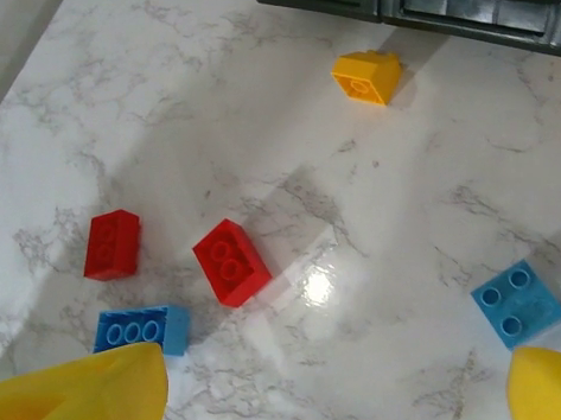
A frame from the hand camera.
1. If I flick the small blue lego at <164, 325> sideways toward whichever left-or-right border of the image is farthest, does it go left or right?
Right
2. Suppose the frame gets spun around a half turn. Would the red lego at <235, 269> then be to the left or right of the yellow lego at <367, 76>?
Right
3. Which direction, right or left in the image, do you nudge the red lego at <235, 269> to move it nearer the yellow lego at <367, 76>?
Right
4. If you crop this photo a little at a time from the bottom edge, which of the red lego at <235, 269> or the yellow lego at <367, 76> gets cut off first?
The red lego
5. Is the gripper's left side, from the camera's view, the side facing the small blue lego at <164, 325>?
Yes
